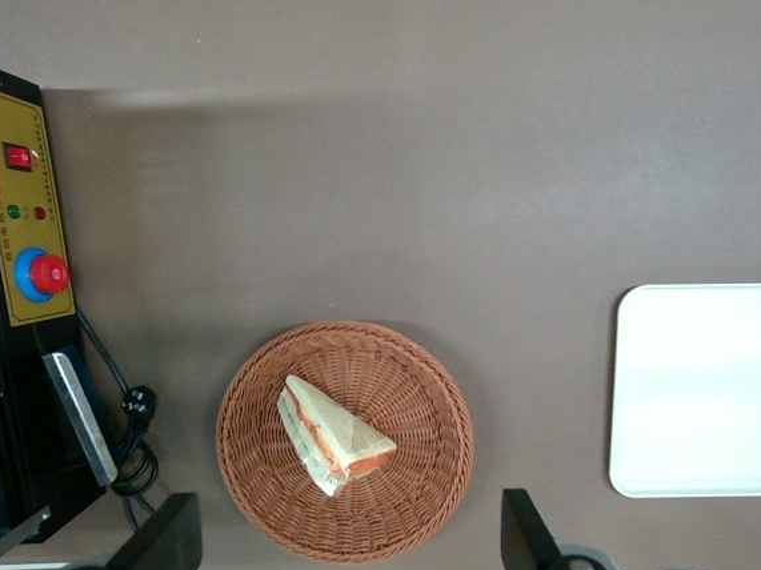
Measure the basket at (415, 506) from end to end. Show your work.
Real size ≈ 29.3 cm
Edge pixels: (216, 442), (473, 442)
Apparent size = 473 - 216 = 257 px
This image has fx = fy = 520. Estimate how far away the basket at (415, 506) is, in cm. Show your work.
Depth = focal length × real size / apparent size = 520 × 29.3 / 257 = 59.3 cm
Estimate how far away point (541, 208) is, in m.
0.593
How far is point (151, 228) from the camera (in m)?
0.604
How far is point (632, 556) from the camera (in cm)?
66.0
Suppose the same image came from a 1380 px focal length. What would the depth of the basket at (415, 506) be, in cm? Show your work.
Depth = focal length × real size / apparent size = 1380 × 29.3 / 257 = 157.3 cm
